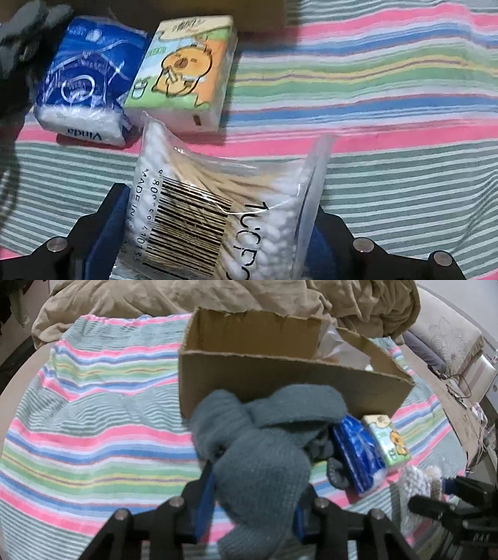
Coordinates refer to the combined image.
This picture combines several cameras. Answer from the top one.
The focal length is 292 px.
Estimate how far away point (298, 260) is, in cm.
8.7
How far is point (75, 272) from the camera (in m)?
0.064
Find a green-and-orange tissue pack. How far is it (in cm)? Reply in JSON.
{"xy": [186, 75], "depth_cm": 13.5}
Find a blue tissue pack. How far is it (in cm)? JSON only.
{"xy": [87, 85], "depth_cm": 15.0}
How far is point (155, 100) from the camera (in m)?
0.133
